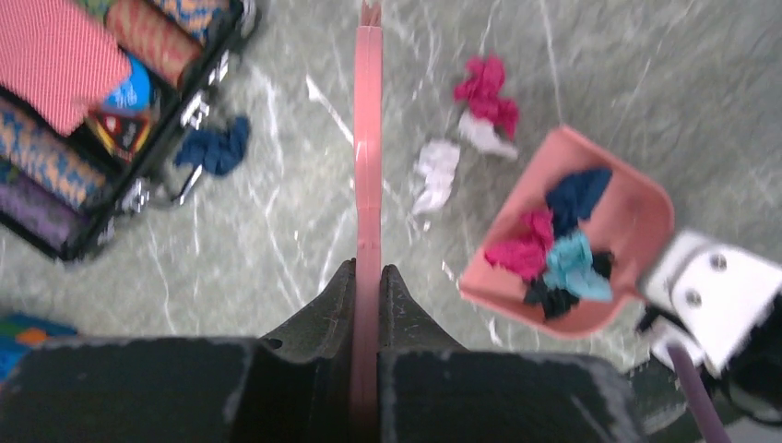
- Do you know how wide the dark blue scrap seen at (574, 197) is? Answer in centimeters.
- about 3.1 centimetres
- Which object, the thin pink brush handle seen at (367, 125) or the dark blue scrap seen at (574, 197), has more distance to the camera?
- the dark blue scrap
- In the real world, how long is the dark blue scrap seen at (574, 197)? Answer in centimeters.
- about 5.2 centimetres
